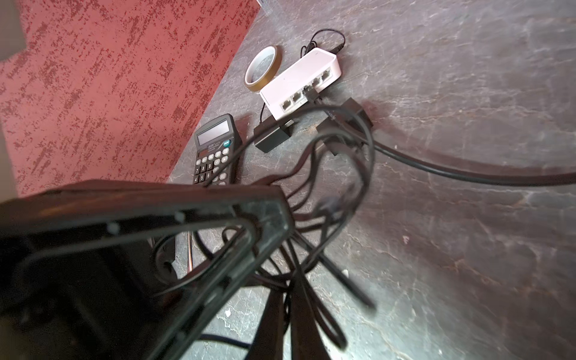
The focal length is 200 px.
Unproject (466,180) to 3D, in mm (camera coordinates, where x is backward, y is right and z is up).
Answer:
(-152, 137, -4)

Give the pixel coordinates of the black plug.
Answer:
[311, 91]

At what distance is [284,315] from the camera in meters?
0.07

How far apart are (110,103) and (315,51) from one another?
0.49m

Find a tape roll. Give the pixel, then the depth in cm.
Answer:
(263, 67), 40.5 cm

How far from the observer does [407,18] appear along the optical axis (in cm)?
24.0

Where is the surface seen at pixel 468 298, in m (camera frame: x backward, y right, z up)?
(-0.130, 0.119, -0.075)

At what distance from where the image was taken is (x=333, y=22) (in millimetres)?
329

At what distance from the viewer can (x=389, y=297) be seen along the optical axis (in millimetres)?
156

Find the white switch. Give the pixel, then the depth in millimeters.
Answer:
(300, 72), 280 millimeters

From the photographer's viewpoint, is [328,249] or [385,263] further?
[328,249]

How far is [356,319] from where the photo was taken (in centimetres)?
16.4

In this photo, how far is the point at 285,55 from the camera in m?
0.39

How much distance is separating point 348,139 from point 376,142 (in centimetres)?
2.9

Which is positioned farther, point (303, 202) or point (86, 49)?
point (86, 49)

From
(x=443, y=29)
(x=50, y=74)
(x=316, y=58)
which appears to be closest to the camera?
(x=443, y=29)

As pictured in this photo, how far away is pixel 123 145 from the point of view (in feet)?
1.68

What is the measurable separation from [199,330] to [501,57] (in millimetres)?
267

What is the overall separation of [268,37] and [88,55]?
39.0cm

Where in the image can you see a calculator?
[215,150]

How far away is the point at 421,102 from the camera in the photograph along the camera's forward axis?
19.4cm
